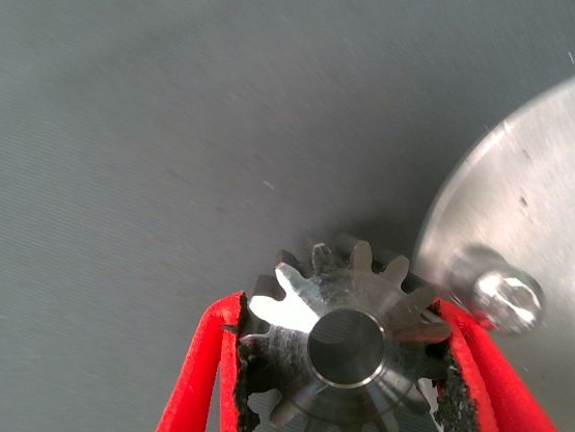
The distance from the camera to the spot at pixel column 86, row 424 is 0.139 m.
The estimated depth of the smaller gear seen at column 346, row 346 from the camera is 0.078 m.
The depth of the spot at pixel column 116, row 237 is 0.133 m.
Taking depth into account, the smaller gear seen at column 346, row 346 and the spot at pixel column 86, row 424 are 0.111 m apart.
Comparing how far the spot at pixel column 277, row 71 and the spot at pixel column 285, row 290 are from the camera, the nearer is the spot at pixel column 285, row 290.
